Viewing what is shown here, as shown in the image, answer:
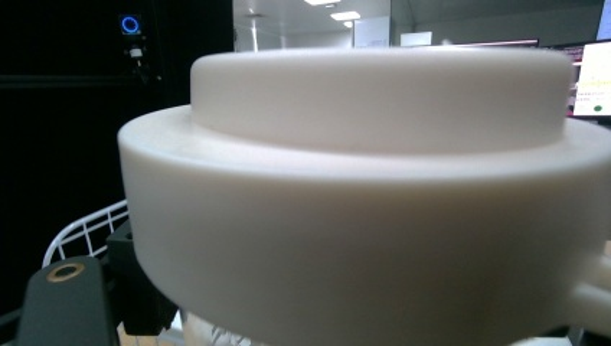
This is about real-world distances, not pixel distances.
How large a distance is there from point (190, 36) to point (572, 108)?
1824 millimetres

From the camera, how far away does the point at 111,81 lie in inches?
44.54

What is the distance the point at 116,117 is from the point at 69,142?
0.20m

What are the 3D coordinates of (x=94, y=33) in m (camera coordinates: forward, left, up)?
(1.076, 0.729, 0.481)

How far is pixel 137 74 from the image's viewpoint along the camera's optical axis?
118.2 centimetres

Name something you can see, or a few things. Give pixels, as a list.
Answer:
- white lid (375, 189)
- basket wire (78, 235)

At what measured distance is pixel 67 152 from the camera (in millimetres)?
1047

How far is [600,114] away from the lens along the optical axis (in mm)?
1512

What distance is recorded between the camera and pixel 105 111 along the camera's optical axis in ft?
3.80

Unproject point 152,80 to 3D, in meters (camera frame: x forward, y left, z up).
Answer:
(1.196, 0.586, 0.355)

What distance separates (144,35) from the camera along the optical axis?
113.5cm

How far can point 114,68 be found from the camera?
1153 mm

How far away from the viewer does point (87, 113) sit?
3.596ft
